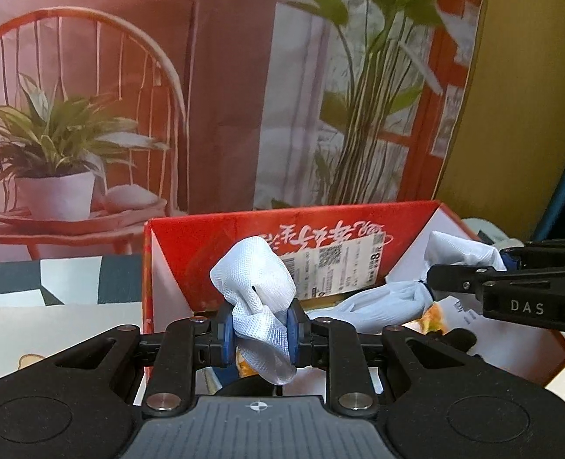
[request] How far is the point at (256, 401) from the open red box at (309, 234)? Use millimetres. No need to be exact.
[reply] 246 millimetres.
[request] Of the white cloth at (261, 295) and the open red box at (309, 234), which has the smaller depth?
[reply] The white cloth.
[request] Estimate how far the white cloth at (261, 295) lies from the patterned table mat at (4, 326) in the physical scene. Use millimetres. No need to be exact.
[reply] 338 millimetres.
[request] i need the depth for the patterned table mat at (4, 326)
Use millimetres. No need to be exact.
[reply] 259 millimetres.
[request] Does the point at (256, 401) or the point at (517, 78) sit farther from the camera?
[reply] The point at (517, 78).
